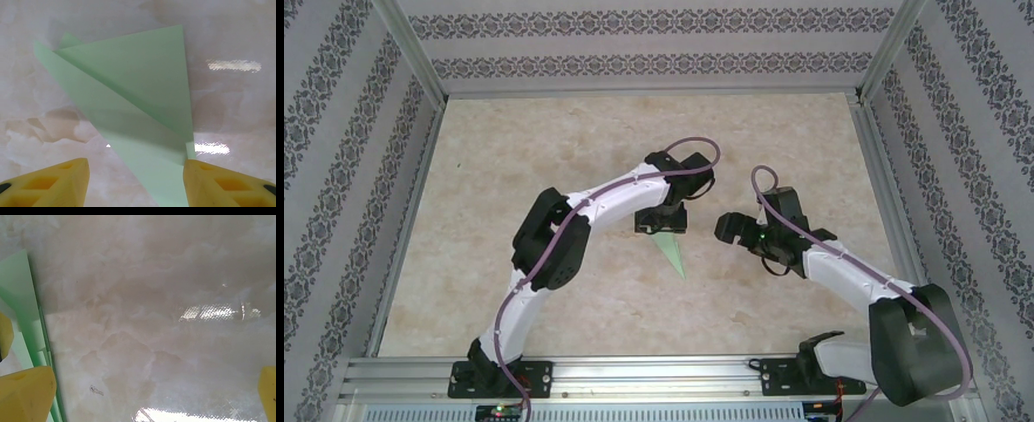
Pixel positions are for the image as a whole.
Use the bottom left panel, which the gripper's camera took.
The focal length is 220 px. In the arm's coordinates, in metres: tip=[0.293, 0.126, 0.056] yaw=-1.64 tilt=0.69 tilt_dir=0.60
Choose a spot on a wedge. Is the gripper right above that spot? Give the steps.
Wedge: at (16, 285)
Where the gripper would land: (193, 355)
Gap right in the picture ≈ -0.180 m
Gap up in the picture ≈ 0.054 m
Picture right, in the arm's axes = (cos(yaw), sin(yaw)) = (cos(-1.64), sin(-1.64)) = (-0.069, -0.998)
Picture up, in the arm's axes = (-sin(yaw), cos(yaw)) = (0.998, -0.069)
Move = gap right × picture right + gap up × picture up = -0.180 × (-0.069, -0.998) + 0.054 × (0.998, -0.069) = (0.066, 0.176) m
Goal = tip + move = (0.293, 0.126) + (0.066, 0.176) = (0.359, 0.302) m
Length of the move = √(0.066² + 0.176²) = 0.188 m
Lined up (within 0.02 m)? 0.188 ≥ 0.02, so no
